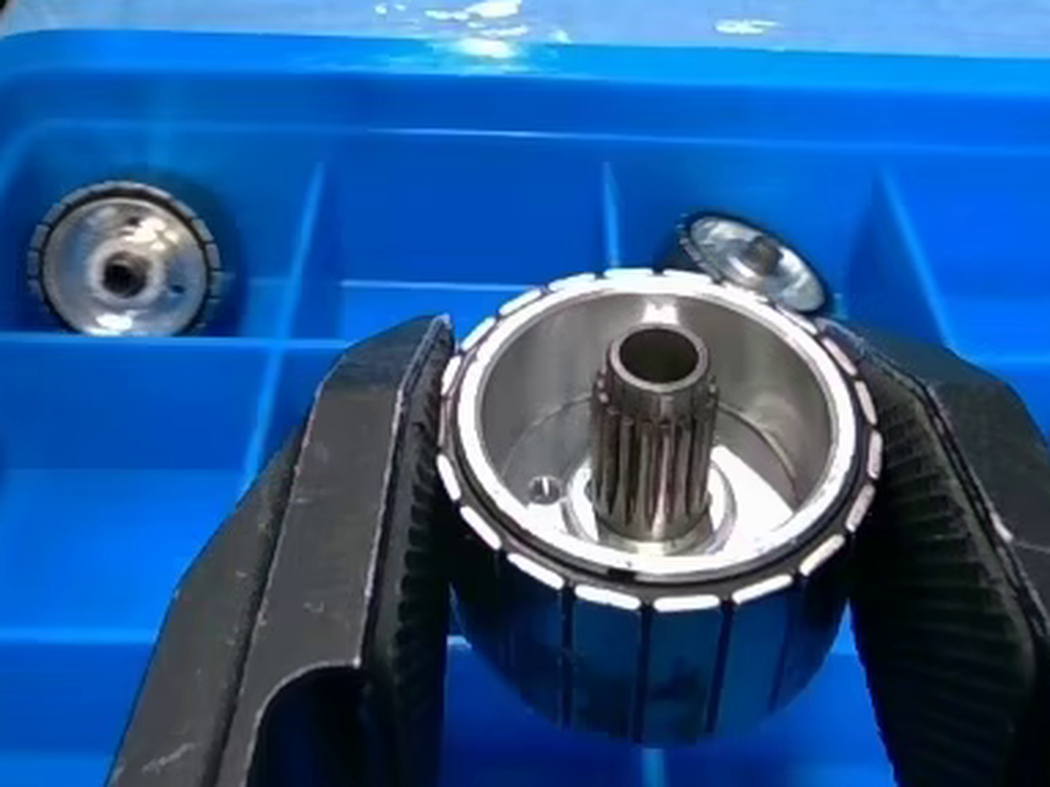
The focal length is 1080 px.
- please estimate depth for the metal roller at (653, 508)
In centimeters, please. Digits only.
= 7.9
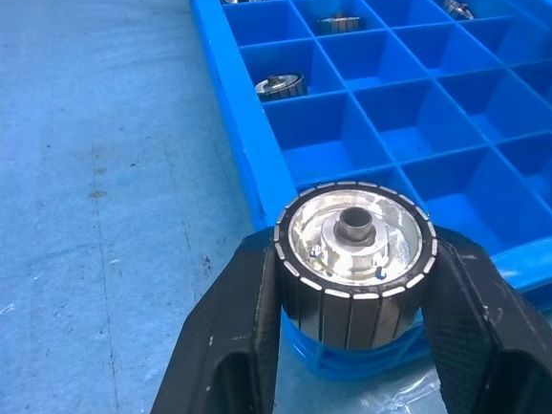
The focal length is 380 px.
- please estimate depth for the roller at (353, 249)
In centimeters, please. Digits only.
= 8.0
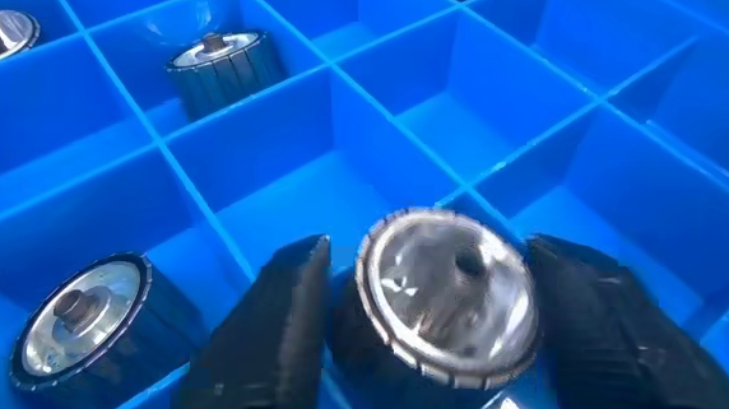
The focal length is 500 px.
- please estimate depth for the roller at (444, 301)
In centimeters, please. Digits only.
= 9.1
